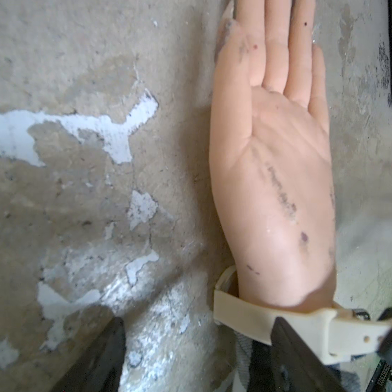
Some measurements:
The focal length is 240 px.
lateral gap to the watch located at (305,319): right: 43 mm
